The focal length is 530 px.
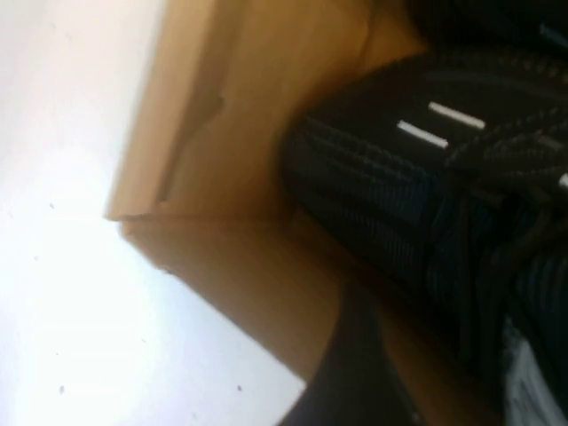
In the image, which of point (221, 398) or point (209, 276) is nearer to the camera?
point (209, 276)

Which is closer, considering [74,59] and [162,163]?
[162,163]

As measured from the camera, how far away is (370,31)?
27.6 centimetres

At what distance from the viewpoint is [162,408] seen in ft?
1.224

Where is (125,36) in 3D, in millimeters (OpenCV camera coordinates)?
(-115, -139, 411)

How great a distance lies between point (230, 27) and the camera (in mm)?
221

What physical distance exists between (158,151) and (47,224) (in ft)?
0.924

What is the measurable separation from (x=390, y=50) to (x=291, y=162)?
0.259ft

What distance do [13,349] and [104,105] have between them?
239 mm

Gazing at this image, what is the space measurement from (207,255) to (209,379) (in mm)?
150

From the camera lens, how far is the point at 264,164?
272 mm

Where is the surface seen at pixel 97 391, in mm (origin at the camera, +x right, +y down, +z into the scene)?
(-138, 134, 415)

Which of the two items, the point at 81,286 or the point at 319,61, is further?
the point at 81,286

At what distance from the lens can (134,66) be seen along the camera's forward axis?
403 mm

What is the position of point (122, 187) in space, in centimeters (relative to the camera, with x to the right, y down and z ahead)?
(-6.4, -1.3, 22.5)

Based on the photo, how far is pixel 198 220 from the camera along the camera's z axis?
258 millimetres

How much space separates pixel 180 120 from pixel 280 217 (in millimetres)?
102

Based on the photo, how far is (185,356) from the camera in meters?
0.364

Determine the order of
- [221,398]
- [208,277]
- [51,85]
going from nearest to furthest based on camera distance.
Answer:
[208,277]
[221,398]
[51,85]

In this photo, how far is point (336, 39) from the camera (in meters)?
0.264

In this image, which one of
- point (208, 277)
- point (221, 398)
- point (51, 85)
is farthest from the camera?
point (51, 85)

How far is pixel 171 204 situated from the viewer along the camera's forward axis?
24.2 centimetres

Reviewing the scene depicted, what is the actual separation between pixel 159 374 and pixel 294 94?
0.226m
